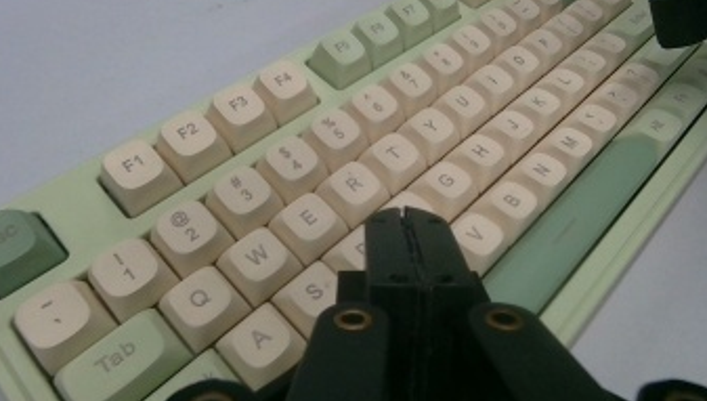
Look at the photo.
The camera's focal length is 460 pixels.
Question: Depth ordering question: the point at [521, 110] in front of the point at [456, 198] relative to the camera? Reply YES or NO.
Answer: NO

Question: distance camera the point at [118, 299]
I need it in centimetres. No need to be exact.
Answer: 11 centimeters

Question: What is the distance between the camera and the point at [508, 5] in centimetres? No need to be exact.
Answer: 20 centimeters

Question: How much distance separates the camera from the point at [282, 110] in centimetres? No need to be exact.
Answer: 16 centimeters

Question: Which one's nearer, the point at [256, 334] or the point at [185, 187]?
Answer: the point at [256, 334]

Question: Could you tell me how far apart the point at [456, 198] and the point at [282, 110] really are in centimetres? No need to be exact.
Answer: 7 centimeters

